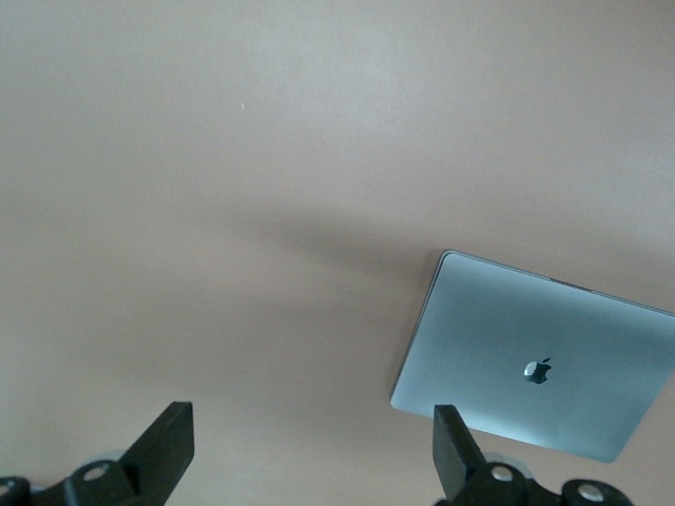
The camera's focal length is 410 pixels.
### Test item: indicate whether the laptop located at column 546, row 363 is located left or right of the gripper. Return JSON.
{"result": "right"}

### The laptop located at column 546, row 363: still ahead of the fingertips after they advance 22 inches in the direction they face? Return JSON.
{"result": false}

